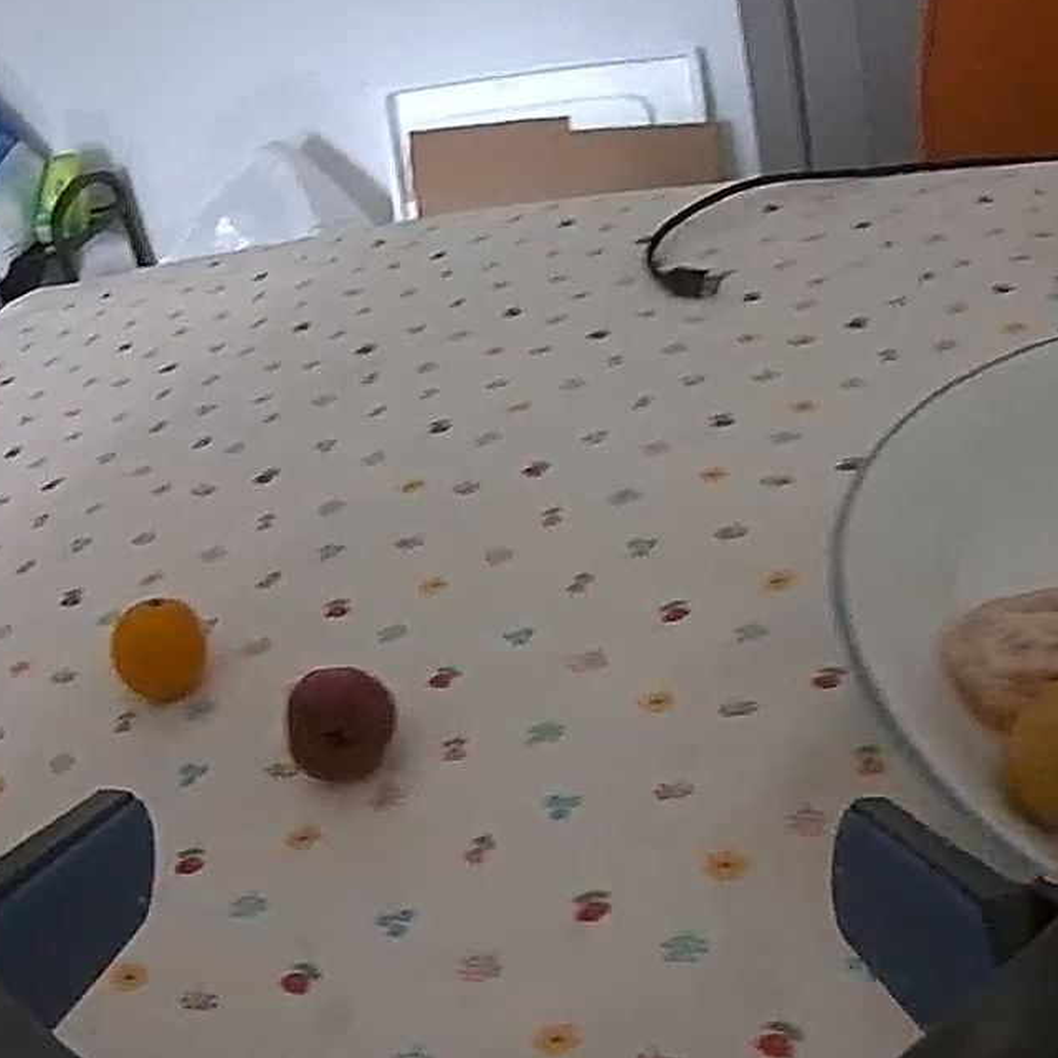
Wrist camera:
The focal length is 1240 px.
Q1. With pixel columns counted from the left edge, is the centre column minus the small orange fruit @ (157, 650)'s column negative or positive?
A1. positive

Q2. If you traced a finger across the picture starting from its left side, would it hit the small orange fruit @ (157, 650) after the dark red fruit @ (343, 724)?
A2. no

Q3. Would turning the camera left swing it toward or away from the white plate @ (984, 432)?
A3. away from

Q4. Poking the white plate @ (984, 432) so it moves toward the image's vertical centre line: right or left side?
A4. right

